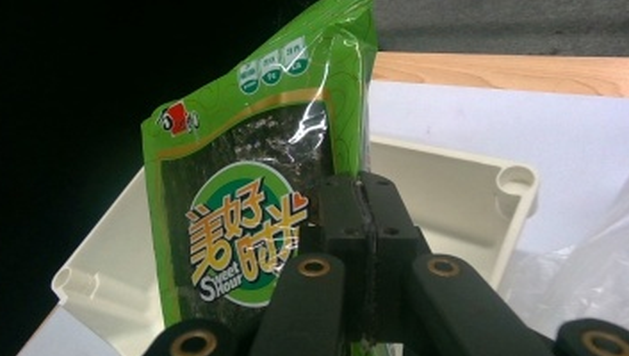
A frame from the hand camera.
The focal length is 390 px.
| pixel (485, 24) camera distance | 1.335 m |
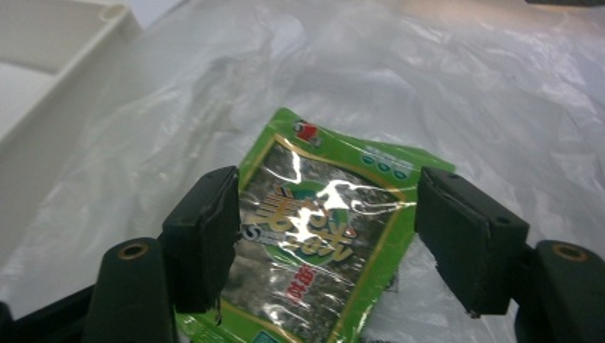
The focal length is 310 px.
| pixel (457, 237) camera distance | 0.078 m |
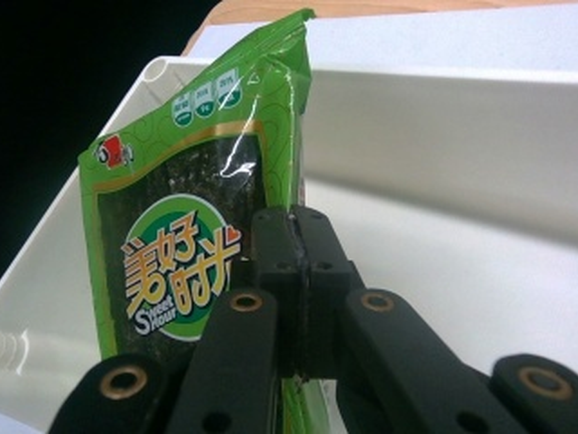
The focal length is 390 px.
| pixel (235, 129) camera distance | 0.120 m |
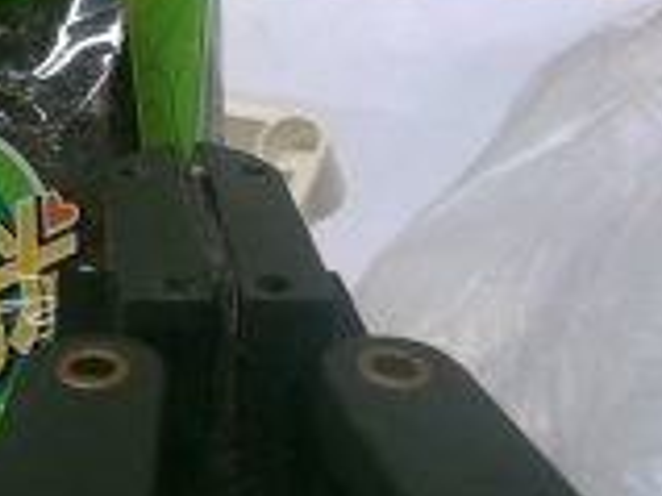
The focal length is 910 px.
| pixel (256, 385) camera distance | 0.082 m |
